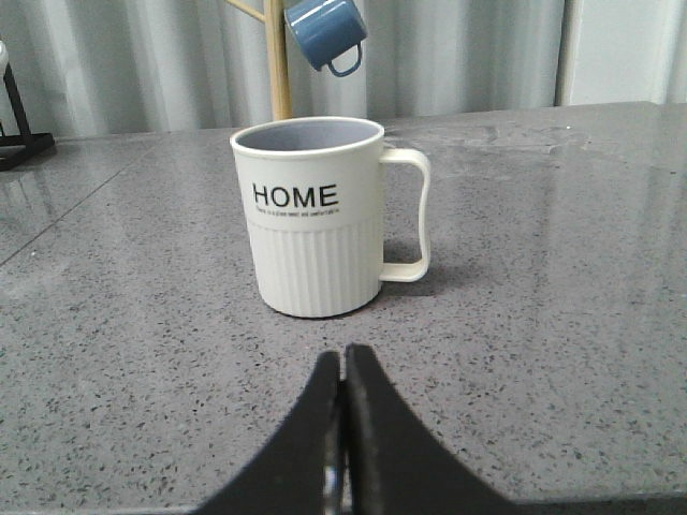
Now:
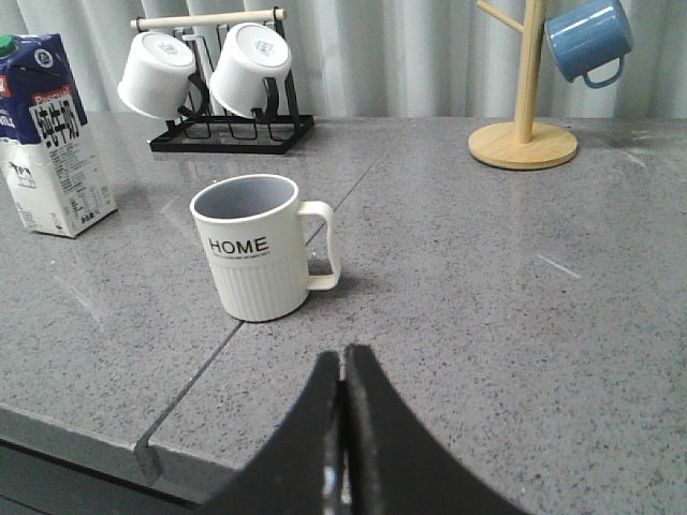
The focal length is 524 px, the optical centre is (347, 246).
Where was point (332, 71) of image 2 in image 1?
[72, 82]
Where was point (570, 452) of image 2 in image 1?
hidden
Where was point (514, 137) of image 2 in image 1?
hidden
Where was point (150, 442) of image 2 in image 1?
out of view
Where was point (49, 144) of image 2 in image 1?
out of view
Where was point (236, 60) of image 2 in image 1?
out of view
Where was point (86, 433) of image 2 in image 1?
out of view
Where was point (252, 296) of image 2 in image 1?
out of view
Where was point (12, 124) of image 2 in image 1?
out of view
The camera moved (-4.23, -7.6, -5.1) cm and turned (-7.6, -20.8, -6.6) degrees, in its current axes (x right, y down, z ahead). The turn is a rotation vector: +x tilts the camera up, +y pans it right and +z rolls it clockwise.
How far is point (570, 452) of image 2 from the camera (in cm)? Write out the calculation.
Match in image 1: hidden, so can't triangulate
Depth ≈ 27.7 cm
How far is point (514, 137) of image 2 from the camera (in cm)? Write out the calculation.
Match in image 1: hidden, so can't triangulate
Depth ≈ 62.3 cm
